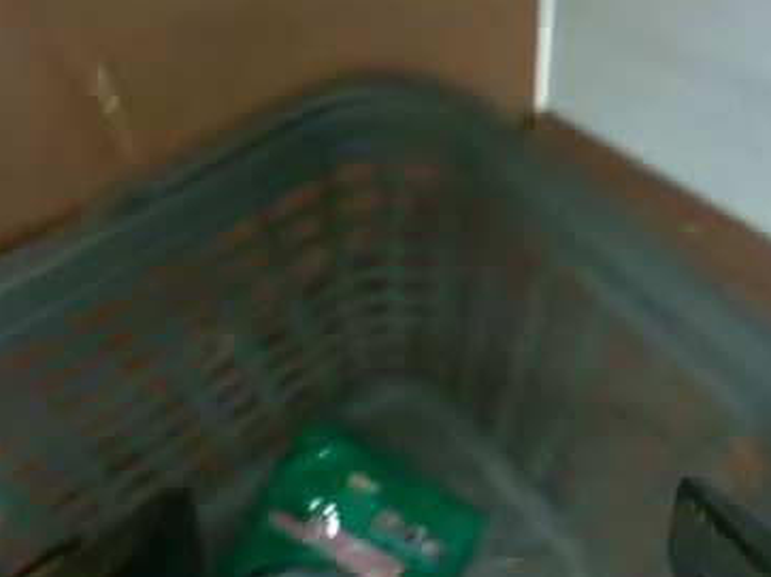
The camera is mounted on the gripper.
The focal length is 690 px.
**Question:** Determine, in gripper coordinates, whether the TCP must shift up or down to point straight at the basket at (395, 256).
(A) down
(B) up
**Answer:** (A)

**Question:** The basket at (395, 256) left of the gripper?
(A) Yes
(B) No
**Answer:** (A)

